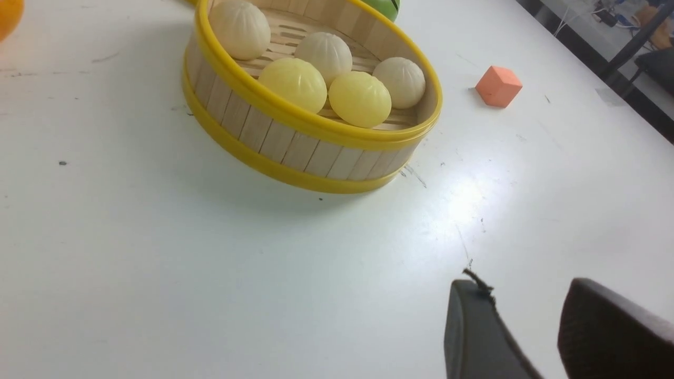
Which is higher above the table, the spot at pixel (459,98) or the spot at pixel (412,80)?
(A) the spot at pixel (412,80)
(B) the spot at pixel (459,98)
A
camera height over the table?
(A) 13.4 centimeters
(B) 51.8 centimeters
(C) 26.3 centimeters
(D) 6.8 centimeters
C
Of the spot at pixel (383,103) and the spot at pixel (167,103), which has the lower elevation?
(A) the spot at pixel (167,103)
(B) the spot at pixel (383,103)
A
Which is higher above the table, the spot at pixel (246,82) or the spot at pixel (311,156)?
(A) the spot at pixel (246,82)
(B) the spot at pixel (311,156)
A
